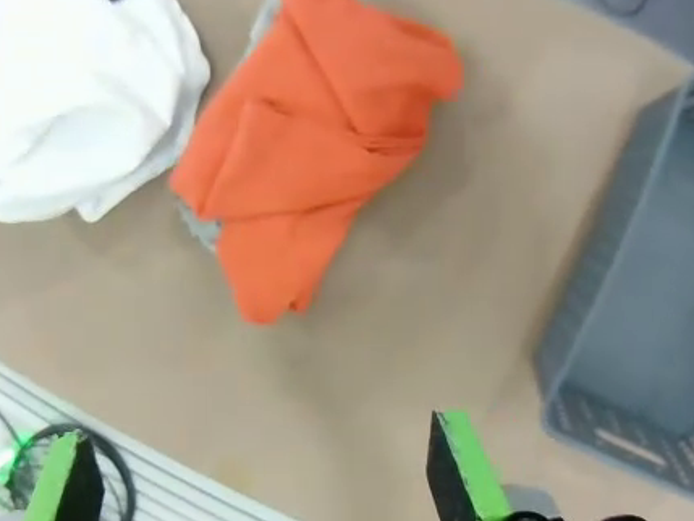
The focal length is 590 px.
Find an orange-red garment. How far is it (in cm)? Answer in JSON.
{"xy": [314, 125], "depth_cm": 45.6}
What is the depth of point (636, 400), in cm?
50.5
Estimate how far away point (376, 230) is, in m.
0.538
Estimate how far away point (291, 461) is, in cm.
60.5
